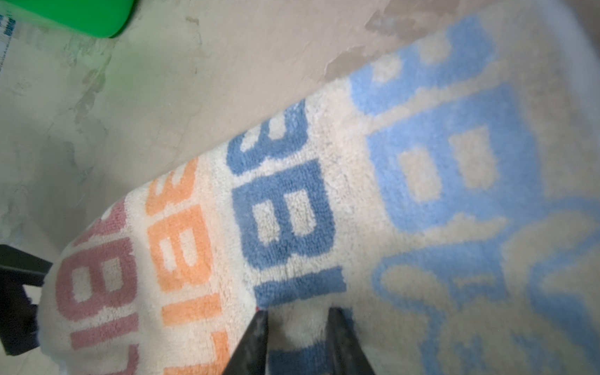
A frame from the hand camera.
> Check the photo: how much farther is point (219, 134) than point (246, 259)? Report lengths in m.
Point (219, 134) sits 0.042 meters further back.
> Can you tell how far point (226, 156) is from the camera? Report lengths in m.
Its depth is about 0.114 meters.
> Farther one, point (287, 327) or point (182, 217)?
The farther one is point (182, 217).
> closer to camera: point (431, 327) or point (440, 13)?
Going with point (431, 327).
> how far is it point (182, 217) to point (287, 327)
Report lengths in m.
My estimate is 0.071 meters.
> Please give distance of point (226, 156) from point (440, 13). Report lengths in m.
Looks like 0.110 meters.
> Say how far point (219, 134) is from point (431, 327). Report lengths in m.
Straight line: 0.138 meters.
